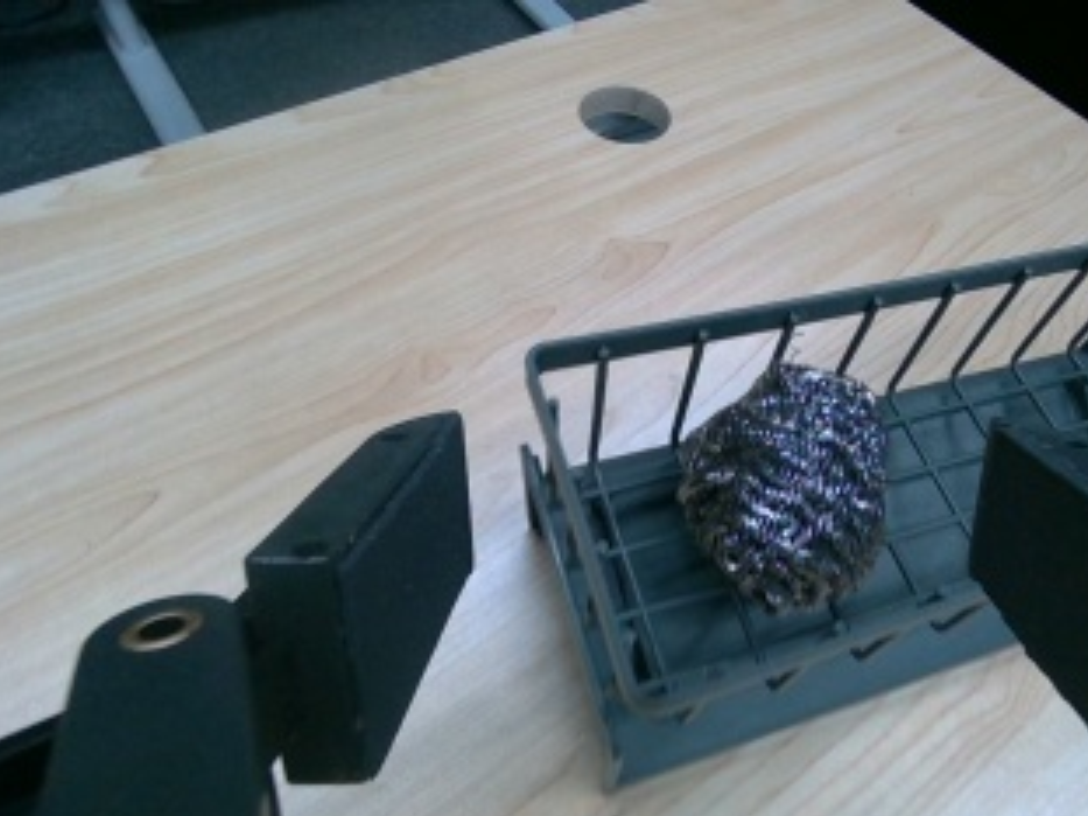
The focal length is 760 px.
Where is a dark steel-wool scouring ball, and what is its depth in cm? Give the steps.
Position in the image: (788, 453)
Edge pixels: (783, 365), (783, 611)
Size in the image = 611 - 365 = 246 px
Real size ≈ 6.4 cm
Distance = focal length · real size / size in the image = 760 · 6.4 / 246 = 19.8 cm
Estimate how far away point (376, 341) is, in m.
0.308
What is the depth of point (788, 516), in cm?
18.0
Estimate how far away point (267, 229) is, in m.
0.334
